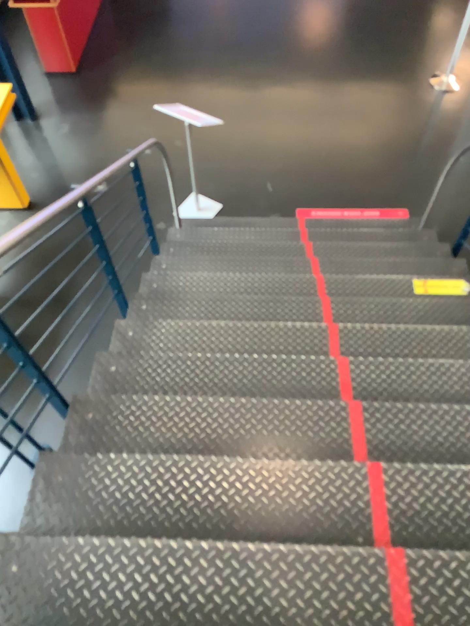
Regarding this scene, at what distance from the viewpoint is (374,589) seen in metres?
1.36

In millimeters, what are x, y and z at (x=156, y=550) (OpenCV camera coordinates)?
(-217, 684, 1446)

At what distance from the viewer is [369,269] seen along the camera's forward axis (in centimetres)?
340

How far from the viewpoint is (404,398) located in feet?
7.07

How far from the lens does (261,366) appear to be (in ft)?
7.75

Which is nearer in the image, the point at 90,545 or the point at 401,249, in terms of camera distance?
the point at 90,545

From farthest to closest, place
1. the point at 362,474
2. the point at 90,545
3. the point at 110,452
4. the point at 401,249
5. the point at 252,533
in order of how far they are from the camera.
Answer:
1. the point at 401,249
2. the point at 110,452
3. the point at 362,474
4. the point at 252,533
5. the point at 90,545

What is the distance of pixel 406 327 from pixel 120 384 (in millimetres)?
1472

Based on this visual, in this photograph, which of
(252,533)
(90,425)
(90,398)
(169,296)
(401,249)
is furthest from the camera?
(401,249)

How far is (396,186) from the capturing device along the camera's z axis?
498 centimetres

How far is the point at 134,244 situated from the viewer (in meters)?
4.22

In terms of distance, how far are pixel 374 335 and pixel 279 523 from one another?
128 cm

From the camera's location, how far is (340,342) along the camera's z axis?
2.60 metres

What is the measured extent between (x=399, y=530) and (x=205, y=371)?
107cm

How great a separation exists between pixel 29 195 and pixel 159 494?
150 inches

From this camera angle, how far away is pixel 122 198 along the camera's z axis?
15.1 feet

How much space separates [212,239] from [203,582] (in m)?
2.86

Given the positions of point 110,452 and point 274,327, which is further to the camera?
point 274,327

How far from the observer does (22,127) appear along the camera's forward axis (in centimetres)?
459

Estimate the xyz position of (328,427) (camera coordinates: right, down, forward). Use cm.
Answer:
(36, 47, 198)

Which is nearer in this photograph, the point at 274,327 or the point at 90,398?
the point at 90,398

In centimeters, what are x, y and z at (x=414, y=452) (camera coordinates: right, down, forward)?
(65, 53, 186)

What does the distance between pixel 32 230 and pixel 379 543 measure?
1.40m
